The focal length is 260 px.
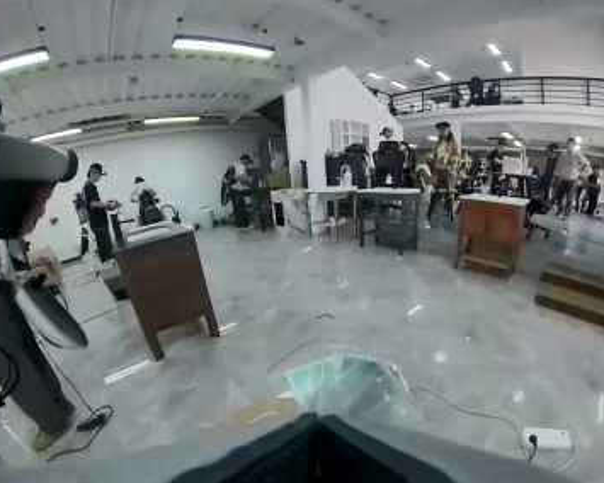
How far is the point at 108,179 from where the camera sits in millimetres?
5119

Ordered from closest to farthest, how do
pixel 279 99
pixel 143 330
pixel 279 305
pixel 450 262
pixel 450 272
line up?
pixel 143 330, pixel 279 305, pixel 450 272, pixel 450 262, pixel 279 99

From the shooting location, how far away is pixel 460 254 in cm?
251.2

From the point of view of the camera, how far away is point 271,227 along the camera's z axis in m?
5.542

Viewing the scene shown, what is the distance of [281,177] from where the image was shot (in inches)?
209.85

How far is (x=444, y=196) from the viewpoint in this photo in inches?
145.28

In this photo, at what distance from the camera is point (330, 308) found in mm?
1954

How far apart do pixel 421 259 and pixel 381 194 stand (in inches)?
36.91

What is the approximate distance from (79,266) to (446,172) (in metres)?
6.946

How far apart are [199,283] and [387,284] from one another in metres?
1.615

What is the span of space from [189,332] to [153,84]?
435.6cm

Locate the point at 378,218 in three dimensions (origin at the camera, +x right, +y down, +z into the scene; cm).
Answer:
(109.1, -34.7, 363.0)

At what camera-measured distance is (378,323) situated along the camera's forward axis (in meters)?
1.665

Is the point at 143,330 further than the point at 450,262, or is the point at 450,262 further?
the point at 450,262

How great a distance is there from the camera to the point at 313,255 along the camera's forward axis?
3355mm

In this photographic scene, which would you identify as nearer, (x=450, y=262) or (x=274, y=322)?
(x=274, y=322)

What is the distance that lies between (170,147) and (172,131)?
35.8 centimetres

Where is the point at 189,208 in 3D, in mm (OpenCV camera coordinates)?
(-2751, -867, 6167)

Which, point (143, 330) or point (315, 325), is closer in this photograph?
point (143, 330)

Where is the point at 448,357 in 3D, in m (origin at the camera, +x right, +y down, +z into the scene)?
(0.838, 0.641, 1.232)

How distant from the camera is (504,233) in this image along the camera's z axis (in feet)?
6.770

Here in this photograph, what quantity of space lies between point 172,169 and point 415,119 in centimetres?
589.6

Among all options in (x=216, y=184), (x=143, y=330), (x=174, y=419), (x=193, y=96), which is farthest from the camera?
(x=216, y=184)
